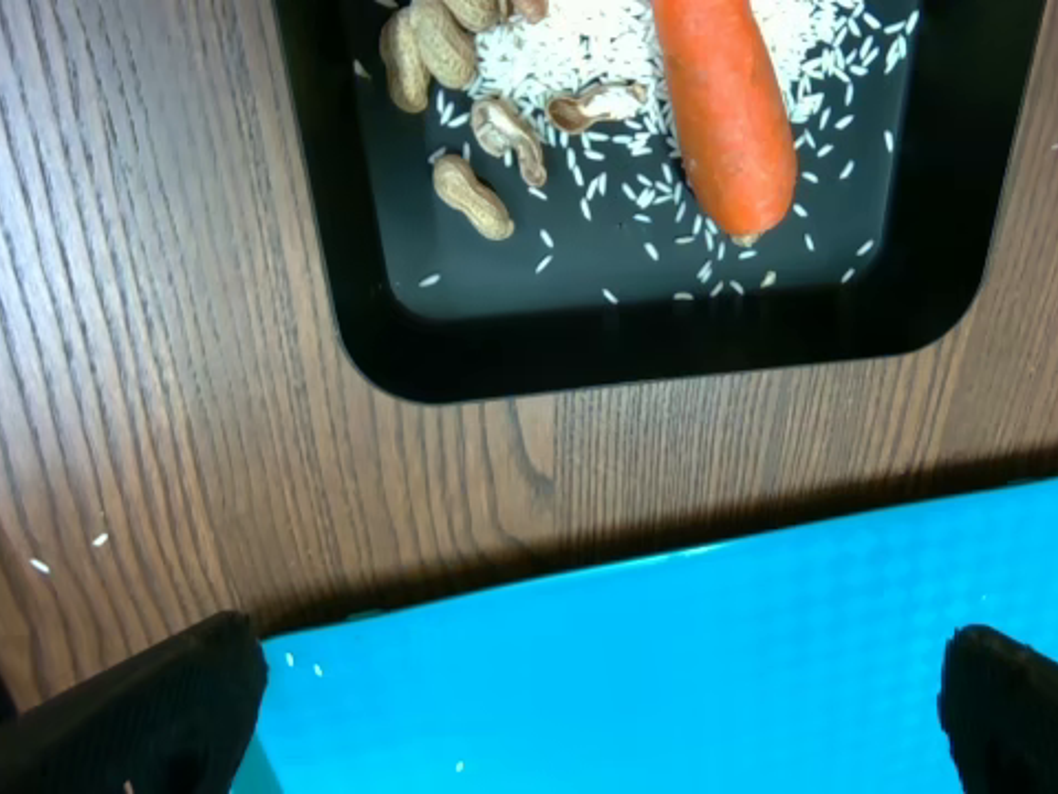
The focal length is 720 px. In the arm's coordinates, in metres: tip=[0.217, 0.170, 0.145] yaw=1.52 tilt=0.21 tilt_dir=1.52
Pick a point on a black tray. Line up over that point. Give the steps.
Black tray: pixel (530, 340)
Spot straight below the gripper: (502, 300)
Error right in the picture: about 0.008 m
Error up in the picture: about -0.012 m
Picture right, in the arm's axes = (cos(yaw), sin(yaw)) = (cos(1.52), sin(1.52)) = (0.051, 0.999)
Picture up, in the arm's axes = (-sin(yaw), cos(yaw)) = (-0.999, 0.051)
Move = error right * picture right + error up * picture up = 0.008 * (0.051, 0.999) + (-0.012) * (-0.999, 0.051) = (0.012, 0.007) m
Target = tip + move = (0.217, 0.170) + (0.012, 0.007) = (0.229, 0.177) m
Distance to move = sqrt(0.012^2 + 0.007^2) = 0.014 m
Lined up to begin with (within 0.02 m)? 0.014 < 0.02, so yes
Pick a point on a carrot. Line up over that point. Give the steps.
Carrot: pixel (726, 95)
Spot straight below the gripper: (502, 300)
Error right in the picture: about 0.059 m
Error up in the picture: about 0.061 m
Picture right, in the arm's axes = (cos(yaw), sin(yaw)) = (cos(1.52), sin(1.52)) = (0.051, 0.999)
Picture up, in the arm's axes = (-sin(yaw), cos(yaw)) = (-0.999, 0.051)
Move = error right * picture right + error up * picture up = 0.059 * (0.051, 0.999) + 0.061 * (-0.999, 0.051) = (-0.058, 0.062) m
Target = tip + move = (0.217, 0.170) + (-0.058, 0.062) = (0.159, 0.232) m
Distance to move = sqrt((-0.058)^2 + 0.062^2) = 0.085 m
Lined up to begin with (within 0.02 m)? 0.085 >= 0.02, so no
